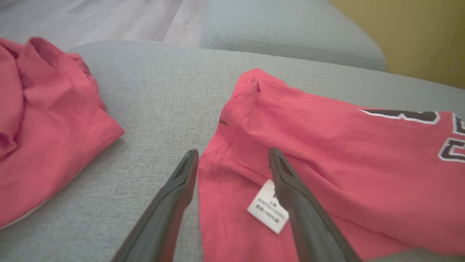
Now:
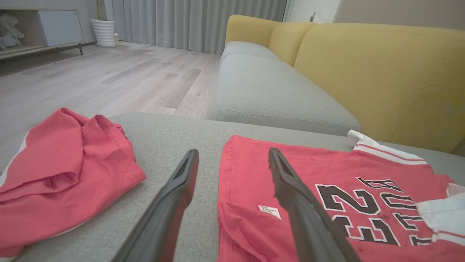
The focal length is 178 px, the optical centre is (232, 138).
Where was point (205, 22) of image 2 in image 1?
out of view
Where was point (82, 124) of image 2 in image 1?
[16, 55]
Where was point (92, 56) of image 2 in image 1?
out of view
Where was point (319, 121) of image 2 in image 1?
[341, 52]
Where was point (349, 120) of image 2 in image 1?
[374, 51]
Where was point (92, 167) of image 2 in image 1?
[39, 122]
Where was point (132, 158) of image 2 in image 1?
[98, 103]
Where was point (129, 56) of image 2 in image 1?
out of view
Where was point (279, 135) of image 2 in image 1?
[302, 67]
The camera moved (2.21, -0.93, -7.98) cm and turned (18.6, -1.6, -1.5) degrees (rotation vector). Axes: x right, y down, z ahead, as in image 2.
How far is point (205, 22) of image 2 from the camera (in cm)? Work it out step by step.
In image 1: out of view, so can't triangulate
Depth by eye ≈ 324.8 cm
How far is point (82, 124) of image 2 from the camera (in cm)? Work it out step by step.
In image 1: (16, 55)
Lens distortion: too large to triangulate
Depth by eye ≈ 26.9 cm
